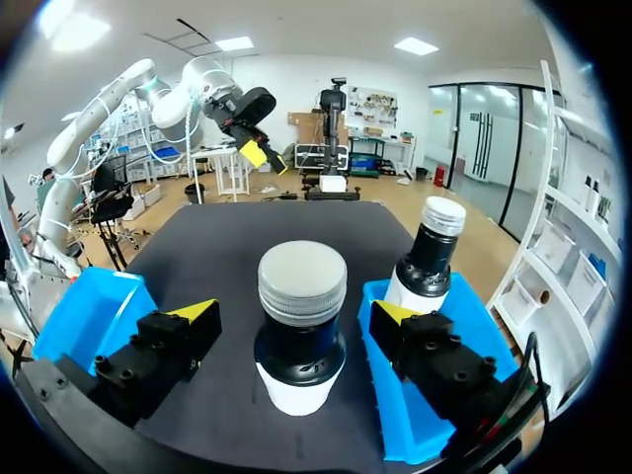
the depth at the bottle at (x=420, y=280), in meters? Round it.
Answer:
0.16 meters
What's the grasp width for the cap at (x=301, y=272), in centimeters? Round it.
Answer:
4 centimeters
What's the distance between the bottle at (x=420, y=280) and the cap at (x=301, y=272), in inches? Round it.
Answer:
5 inches
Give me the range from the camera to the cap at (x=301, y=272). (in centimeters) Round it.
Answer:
9 centimeters
